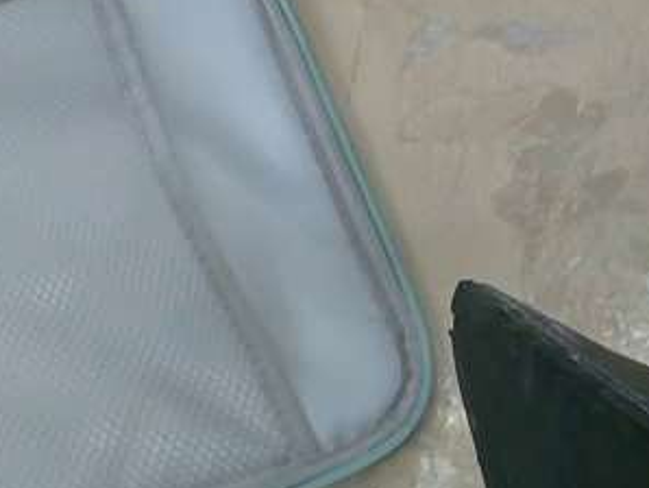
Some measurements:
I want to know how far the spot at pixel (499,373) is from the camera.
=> Approximately 0.130 metres
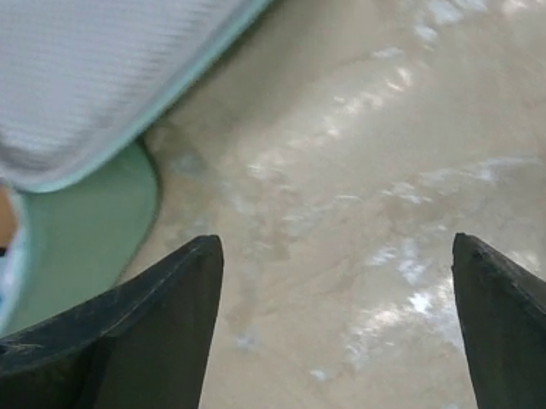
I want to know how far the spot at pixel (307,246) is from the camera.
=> Approximately 0.280 metres
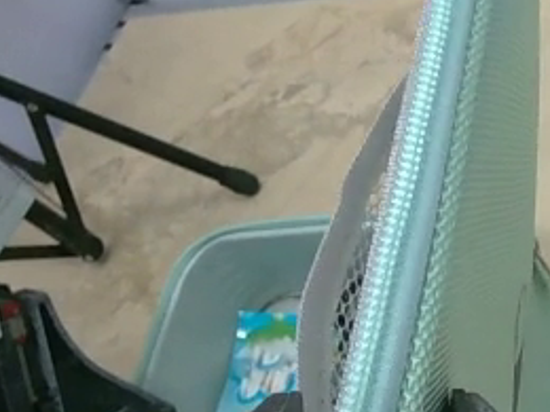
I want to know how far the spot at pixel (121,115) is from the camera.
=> Approximately 0.791 metres
